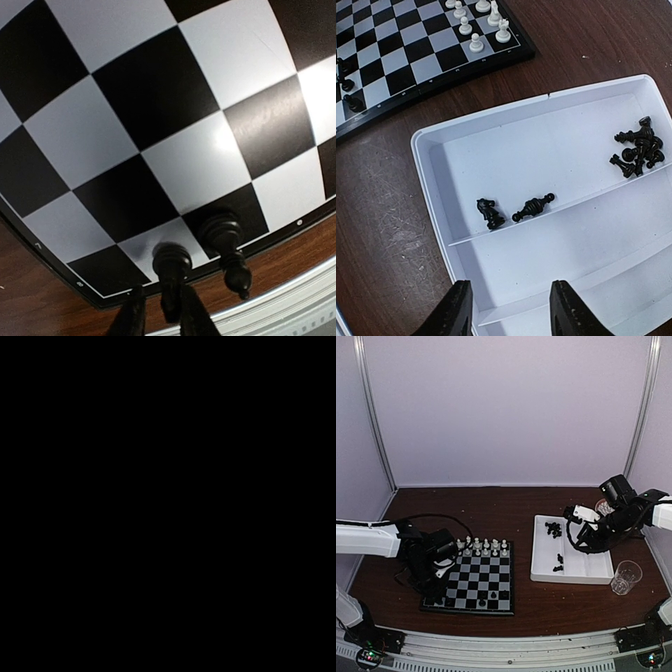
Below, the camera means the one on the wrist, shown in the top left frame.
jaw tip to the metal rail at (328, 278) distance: 6.1 inches
